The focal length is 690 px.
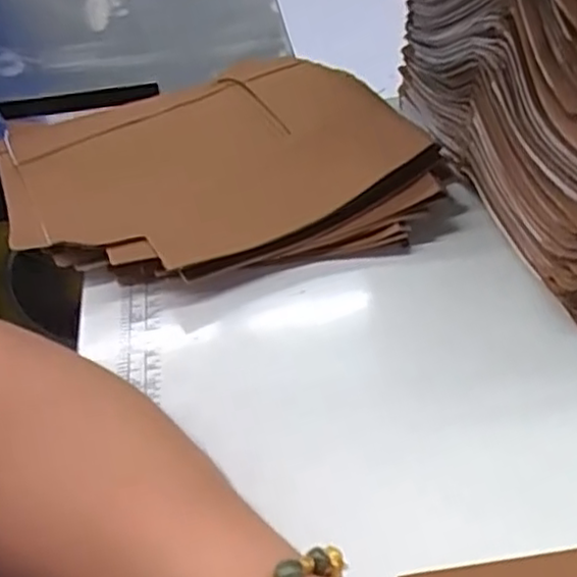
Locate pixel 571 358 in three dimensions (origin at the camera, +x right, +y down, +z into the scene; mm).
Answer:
(152, 37, 365)

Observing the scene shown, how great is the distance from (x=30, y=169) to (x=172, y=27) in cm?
31.7

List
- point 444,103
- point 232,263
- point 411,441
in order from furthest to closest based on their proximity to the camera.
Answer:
1. point 444,103
2. point 232,263
3. point 411,441

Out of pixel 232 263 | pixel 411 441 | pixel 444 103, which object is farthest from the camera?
pixel 444 103

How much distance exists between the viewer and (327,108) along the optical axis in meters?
0.488

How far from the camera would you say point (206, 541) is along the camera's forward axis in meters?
0.247

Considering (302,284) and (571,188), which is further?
(302,284)

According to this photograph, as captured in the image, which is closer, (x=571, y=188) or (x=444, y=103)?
(x=571, y=188)

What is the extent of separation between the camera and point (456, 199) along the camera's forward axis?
17.70 inches

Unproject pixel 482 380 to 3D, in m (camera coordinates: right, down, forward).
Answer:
(0.104, 0.049, 0.367)

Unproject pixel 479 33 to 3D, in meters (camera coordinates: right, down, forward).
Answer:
(0.115, -0.154, 0.411)

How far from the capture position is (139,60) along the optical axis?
0.734 meters

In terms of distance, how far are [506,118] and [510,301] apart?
11.0 cm

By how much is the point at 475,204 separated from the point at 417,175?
0.064 meters

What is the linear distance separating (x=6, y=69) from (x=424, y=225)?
1.628 ft

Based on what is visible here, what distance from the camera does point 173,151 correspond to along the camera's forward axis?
516 mm

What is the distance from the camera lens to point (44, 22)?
757 millimetres

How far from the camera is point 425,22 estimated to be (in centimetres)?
46.3

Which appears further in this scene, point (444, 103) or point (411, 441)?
point (444, 103)

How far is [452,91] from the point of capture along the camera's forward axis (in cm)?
46.2

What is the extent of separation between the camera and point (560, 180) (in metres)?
0.374

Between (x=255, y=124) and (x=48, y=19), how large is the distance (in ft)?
1.275

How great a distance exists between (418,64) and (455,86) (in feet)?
0.152
